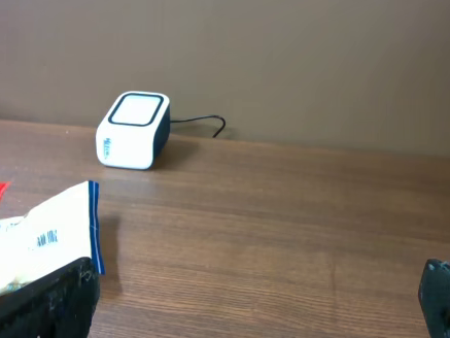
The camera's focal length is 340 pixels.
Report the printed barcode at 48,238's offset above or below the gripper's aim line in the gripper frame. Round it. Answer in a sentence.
It's 13 centimeters down in the gripper's frame.
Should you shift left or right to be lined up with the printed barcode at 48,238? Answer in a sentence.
Pretty sure it's left.
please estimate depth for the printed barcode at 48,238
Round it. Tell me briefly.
30 centimeters or so.
